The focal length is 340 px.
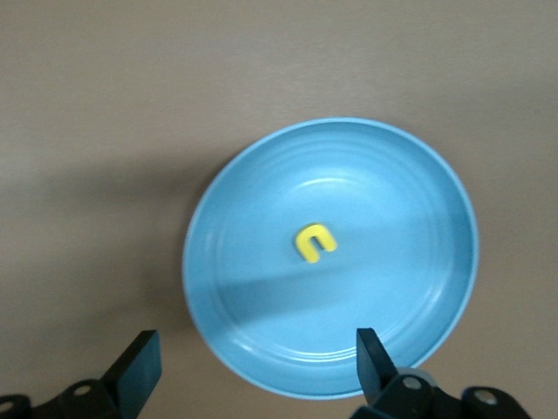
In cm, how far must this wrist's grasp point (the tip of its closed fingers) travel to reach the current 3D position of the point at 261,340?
8.8

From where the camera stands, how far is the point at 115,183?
22.1cm

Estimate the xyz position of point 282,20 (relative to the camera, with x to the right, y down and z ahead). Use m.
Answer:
(0.001, -0.118, 0.209)

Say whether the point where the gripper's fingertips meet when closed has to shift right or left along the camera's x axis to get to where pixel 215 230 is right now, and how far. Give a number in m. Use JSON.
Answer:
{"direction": "left", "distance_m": 0.032}

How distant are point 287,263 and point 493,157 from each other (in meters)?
0.166

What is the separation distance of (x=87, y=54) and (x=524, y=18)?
0.281 metres

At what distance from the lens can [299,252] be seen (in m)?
0.237

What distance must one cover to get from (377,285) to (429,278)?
38mm

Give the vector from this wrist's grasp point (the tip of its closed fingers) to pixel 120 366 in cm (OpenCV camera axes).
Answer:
(-4.6, -0.5, -4.6)

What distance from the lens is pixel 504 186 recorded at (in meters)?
0.245

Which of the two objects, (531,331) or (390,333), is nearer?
(390,333)

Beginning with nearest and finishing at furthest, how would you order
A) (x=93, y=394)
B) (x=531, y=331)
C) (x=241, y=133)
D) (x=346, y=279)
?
(x=93, y=394) < (x=241, y=133) < (x=346, y=279) < (x=531, y=331)

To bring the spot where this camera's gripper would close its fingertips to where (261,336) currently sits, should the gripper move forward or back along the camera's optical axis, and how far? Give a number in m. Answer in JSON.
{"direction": "forward", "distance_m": 0.081}

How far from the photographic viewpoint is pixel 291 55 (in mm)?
213

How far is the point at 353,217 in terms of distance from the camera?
0.772 feet

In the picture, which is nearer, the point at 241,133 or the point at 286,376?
the point at 241,133

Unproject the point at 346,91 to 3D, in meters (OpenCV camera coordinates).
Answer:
(0.043, -0.079, 0.221)

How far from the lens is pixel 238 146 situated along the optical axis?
0.730ft

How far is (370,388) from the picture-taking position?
12.4 cm

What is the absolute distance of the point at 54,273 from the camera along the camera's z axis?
0.753 feet

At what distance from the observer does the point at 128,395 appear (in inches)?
4.67

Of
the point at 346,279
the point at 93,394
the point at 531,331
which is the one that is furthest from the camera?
the point at 531,331

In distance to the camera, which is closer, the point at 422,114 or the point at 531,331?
the point at 422,114

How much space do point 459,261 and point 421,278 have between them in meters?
0.029

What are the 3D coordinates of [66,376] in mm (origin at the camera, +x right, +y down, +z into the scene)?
(-158, 122, 247)

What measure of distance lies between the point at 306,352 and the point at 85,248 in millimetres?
174

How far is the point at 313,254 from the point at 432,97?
0.134 metres
